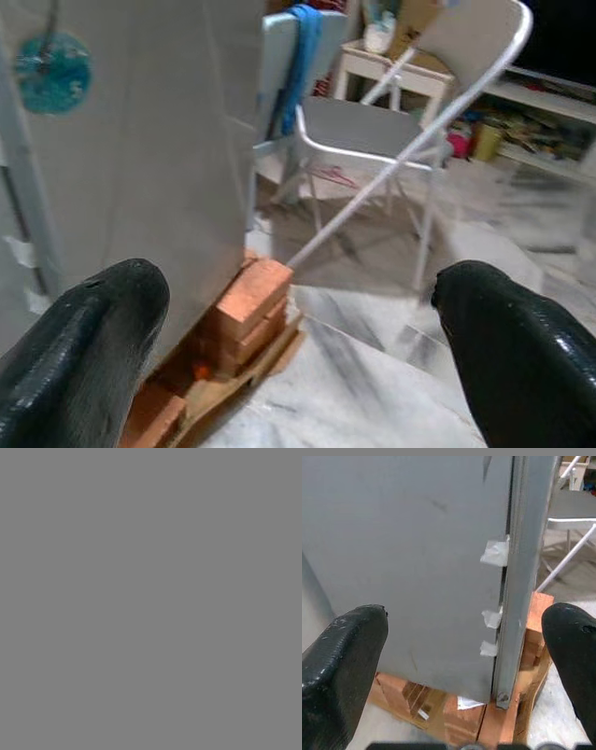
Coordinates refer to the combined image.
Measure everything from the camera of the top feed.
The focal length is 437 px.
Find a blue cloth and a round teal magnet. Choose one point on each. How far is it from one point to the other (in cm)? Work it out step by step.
Blue cloth: at (299, 48), depth: about 109.6 cm
Round teal magnet: at (51, 71), depth: about 35.7 cm
Offset in the image plane: about 45.3 cm
Depth offset = 109.6 - 35.7 = 73.9 cm
Straight-line distance = sqrt(offset in the image plane^2 + depth offset^2) = sqrt(45.3^2 + 73.9^2) = 86.7 cm
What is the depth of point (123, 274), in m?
0.09
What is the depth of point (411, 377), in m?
1.02
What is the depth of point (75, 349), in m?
0.06
